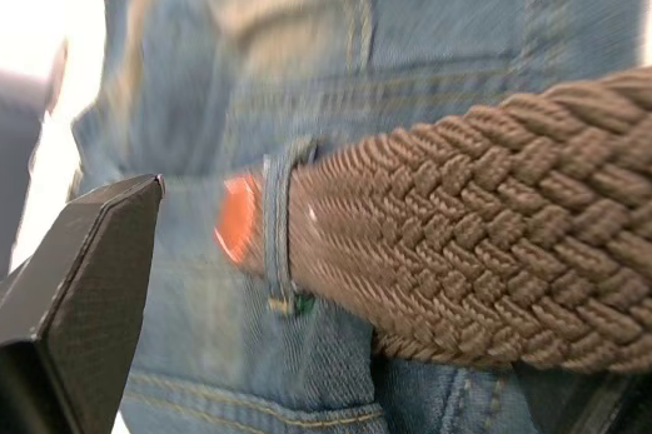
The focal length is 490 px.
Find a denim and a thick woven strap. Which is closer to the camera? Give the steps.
Denim: pixel (317, 11), depth ≈ 18.5 cm
Thick woven strap: pixel (527, 229), depth ≈ 6.4 cm
Depths: 6.4 < 18.5
Closer to the camera: thick woven strap
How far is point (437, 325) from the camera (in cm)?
7.1
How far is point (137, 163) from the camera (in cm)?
28.2
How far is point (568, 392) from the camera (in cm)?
6.3
